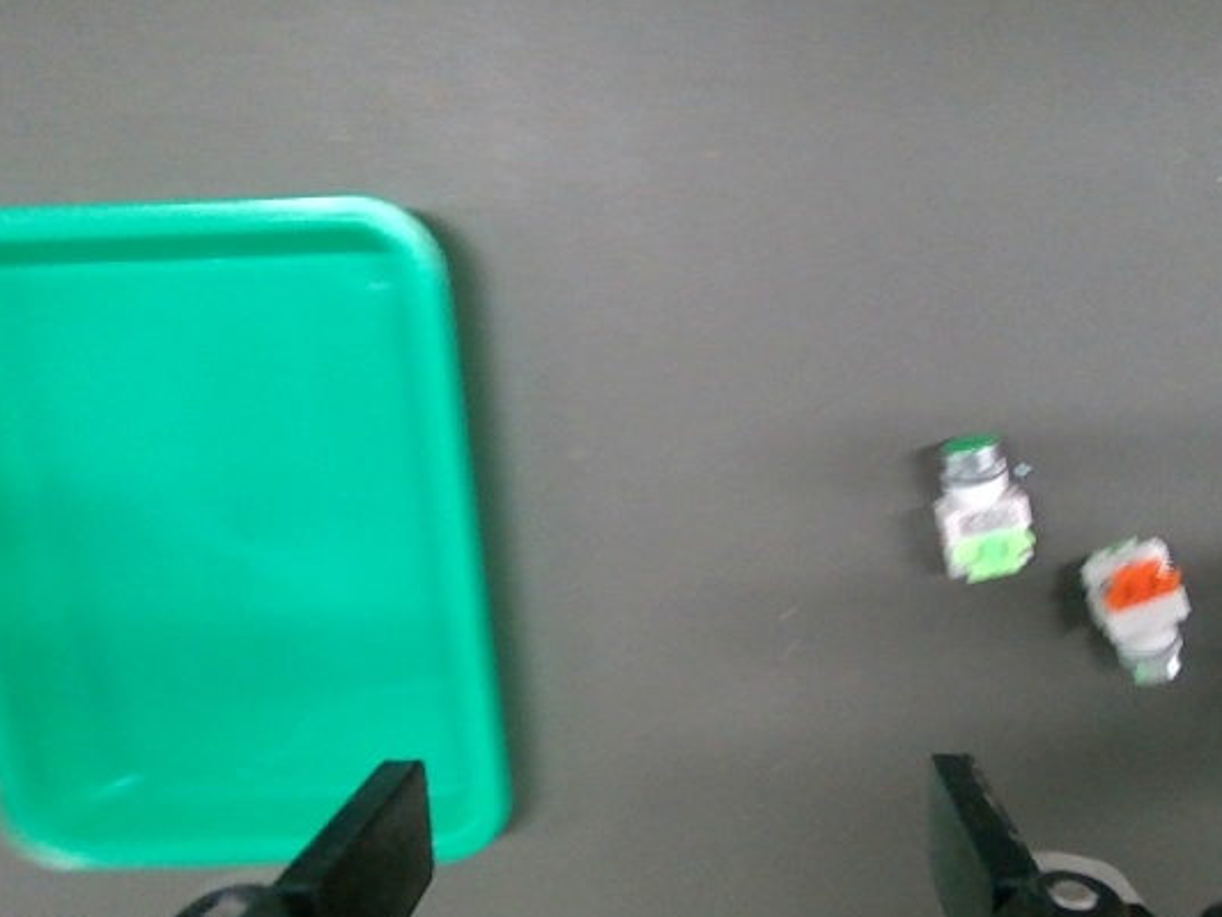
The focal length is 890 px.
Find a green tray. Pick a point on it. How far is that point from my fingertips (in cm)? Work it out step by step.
Where the fingertips would meet: pixel (683, 820), depth ≈ 16.4 cm
Green tray: pixel (244, 594), depth ≈ 45.5 cm
Ahead = object depth − fingertip depth = 45.5 − 16.4 = 29.1 cm
Right of the fingertips ≈ -24.5 cm
Down from the fingertips ≈ -0.5 cm
Total distance = √(ahead² + right² + down²) = √(29.1² + (-24.5)² + (-0.5)²) = 38.0 cm
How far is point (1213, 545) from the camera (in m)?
0.439
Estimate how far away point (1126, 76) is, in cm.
38.6
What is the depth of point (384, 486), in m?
0.438
